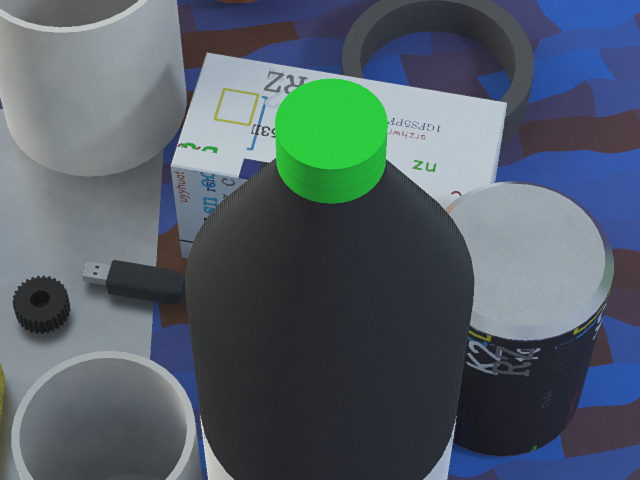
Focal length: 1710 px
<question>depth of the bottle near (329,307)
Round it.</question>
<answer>48 cm.</answer>
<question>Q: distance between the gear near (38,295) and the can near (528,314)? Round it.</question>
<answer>24 cm.</answer>
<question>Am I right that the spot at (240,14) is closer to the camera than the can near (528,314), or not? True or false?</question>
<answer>False.</answer>
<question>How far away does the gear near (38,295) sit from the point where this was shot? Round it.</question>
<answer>78 cm.</answer>
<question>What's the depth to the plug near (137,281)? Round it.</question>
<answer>78 cm.</answer>
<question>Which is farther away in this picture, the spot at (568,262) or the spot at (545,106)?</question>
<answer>The spot at (545,106).</answer>
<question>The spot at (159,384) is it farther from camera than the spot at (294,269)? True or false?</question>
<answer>True.</answer>
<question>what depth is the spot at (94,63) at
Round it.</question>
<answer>75 cm.</answer>
